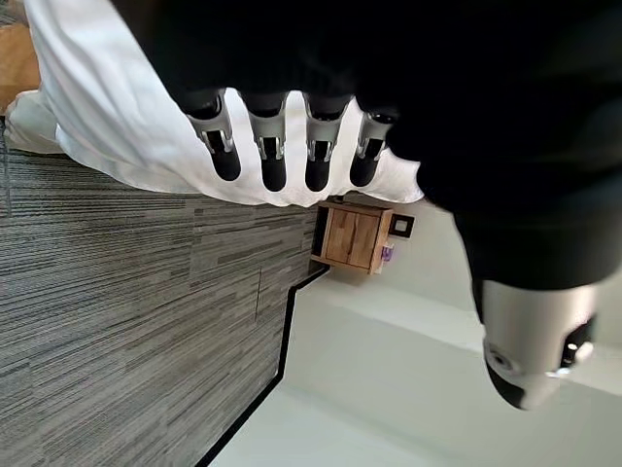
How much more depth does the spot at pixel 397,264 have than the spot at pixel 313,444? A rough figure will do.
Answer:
0.59 meters
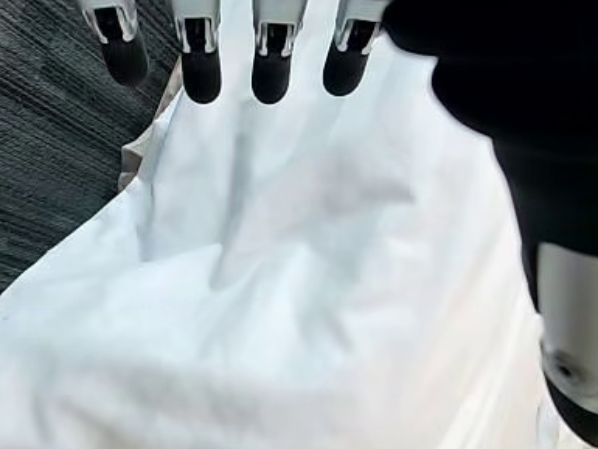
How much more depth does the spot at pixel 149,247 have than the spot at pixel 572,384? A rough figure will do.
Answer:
0.26 meters
